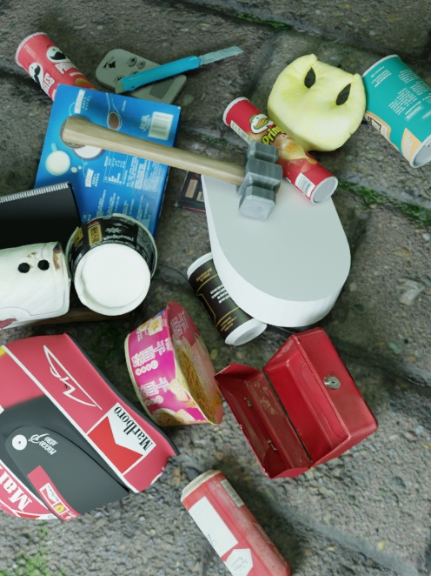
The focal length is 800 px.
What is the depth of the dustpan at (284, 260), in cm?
116.2
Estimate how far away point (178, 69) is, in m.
1.33
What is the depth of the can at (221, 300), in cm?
115.9
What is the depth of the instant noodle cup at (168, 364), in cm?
109.0
